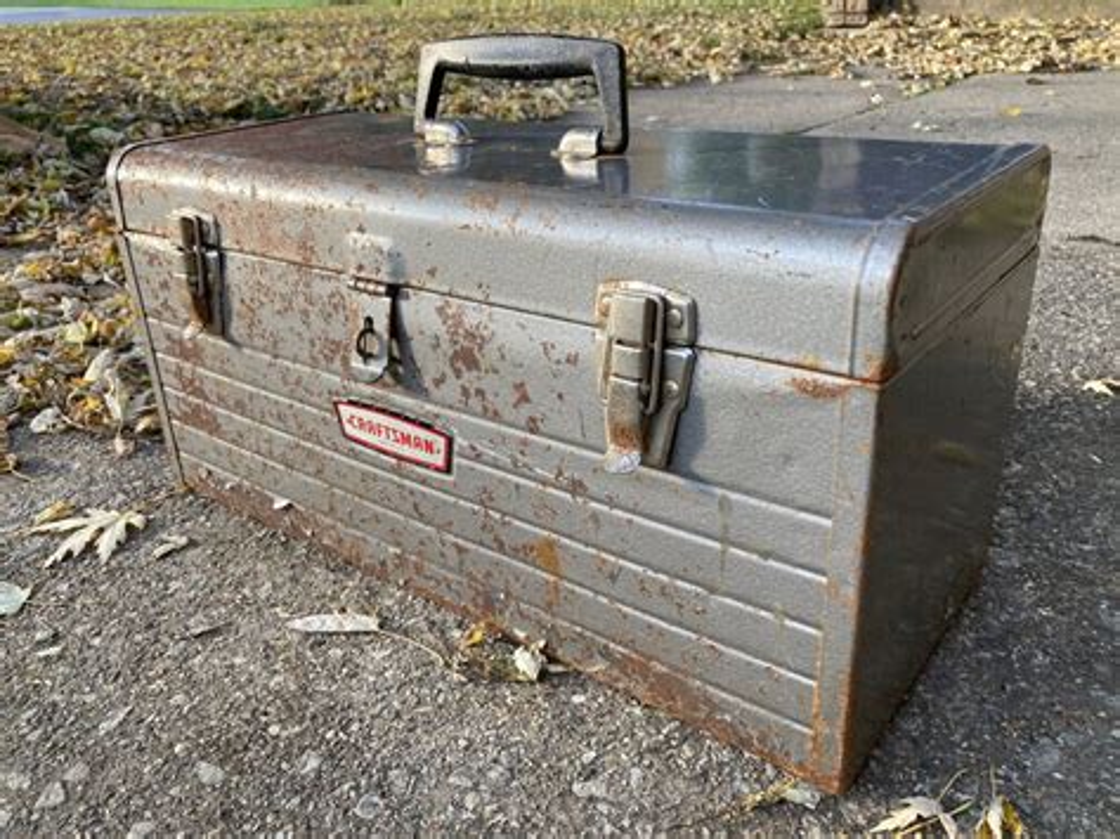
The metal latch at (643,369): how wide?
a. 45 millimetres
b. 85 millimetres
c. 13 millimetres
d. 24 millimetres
a
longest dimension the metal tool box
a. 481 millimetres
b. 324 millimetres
a
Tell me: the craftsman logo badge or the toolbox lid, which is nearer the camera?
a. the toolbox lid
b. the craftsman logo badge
a
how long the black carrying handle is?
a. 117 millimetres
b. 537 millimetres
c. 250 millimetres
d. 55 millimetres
a
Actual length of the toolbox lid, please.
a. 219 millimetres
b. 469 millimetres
b
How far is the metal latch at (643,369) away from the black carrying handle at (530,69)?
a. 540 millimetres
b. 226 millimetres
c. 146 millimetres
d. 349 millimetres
b
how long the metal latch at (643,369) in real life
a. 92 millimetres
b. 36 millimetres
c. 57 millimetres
a
